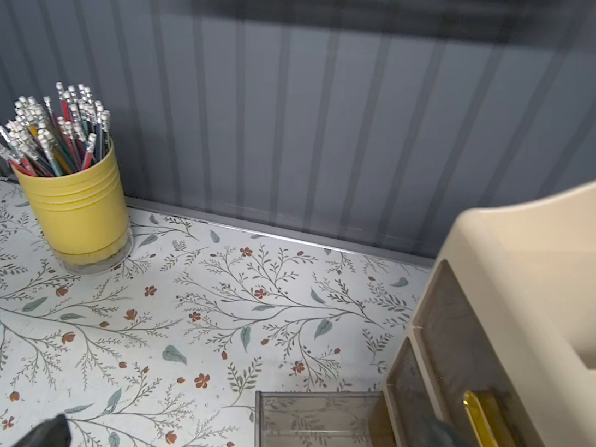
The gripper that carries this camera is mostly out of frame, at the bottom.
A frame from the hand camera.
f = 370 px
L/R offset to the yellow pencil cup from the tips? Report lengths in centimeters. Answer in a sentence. Seen from the wrist camera, the yellow pencil cup is offset from the fingertips by 20.4 cm left.
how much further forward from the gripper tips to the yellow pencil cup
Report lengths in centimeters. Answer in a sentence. Projected onto the approach axis, the distance from the fingertips to the yellow pencil cup comes to 33.3 cm.
